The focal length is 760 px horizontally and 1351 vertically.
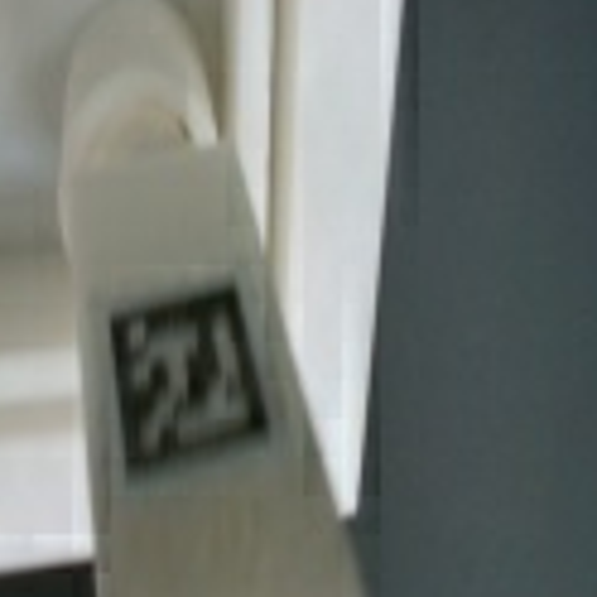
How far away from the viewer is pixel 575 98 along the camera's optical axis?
0.202 metres

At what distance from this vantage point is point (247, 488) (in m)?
0.101

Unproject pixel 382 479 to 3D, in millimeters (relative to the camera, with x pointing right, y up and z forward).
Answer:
(24, -29, 224)

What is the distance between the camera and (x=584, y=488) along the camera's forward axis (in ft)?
0.790

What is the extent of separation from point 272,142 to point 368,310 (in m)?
0.032

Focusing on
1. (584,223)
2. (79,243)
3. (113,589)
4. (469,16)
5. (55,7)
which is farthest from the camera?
(584,223)

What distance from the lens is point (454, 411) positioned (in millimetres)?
222

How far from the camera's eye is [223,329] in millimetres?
114

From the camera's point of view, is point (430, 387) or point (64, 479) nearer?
point (64, 479)

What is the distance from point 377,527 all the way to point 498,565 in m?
0.041

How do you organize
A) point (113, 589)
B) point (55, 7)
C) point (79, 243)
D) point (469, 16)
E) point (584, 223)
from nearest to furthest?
point (113, 589)
point (79, 243)
point (55, 7)
point (469, 16)
point (584, 223)

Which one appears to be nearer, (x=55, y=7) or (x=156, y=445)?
(x=156, y=445)

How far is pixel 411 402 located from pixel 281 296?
6.7cm

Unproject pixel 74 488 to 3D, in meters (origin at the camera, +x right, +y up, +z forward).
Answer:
(-0.050, -0.024, 0.167)

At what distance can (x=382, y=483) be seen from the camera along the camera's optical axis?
22.4 centimetres

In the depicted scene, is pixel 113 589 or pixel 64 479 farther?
pixel 64 479

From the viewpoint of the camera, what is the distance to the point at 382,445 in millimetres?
221

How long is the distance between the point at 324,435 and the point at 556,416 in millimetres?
87

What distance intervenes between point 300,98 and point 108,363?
2.29 inches

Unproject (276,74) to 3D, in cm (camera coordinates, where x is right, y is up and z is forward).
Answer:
(-0.4, 2.5, 15.0)

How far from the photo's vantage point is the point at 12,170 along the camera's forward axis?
17.1cm

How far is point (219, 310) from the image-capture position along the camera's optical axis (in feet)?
0.381

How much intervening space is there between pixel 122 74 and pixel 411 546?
0.426 ft
